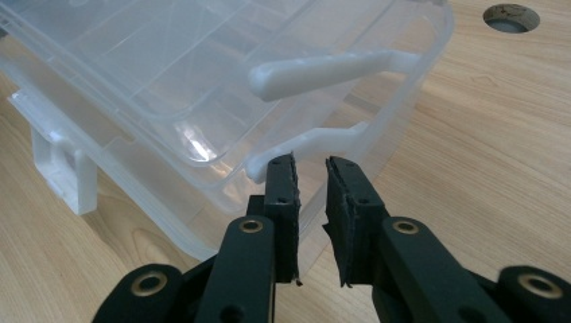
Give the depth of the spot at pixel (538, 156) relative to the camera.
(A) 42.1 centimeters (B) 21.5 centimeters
(B)
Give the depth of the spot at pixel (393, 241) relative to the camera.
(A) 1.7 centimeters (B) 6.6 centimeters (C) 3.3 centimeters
(B)
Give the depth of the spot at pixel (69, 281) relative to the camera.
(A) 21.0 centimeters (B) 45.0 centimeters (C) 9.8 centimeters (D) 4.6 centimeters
(A)
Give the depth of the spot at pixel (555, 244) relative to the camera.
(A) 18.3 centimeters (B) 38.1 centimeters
(A)
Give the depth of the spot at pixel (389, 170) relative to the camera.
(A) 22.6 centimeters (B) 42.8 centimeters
(A)
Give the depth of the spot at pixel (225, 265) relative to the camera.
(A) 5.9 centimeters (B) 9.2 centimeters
(A)
